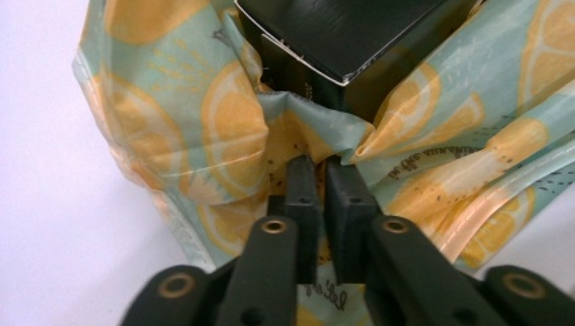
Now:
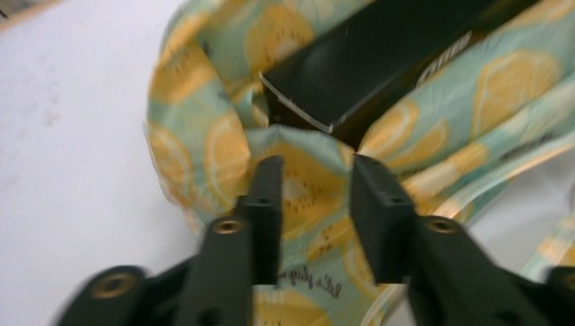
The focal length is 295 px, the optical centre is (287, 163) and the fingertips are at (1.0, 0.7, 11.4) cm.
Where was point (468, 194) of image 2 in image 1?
[523, 179]
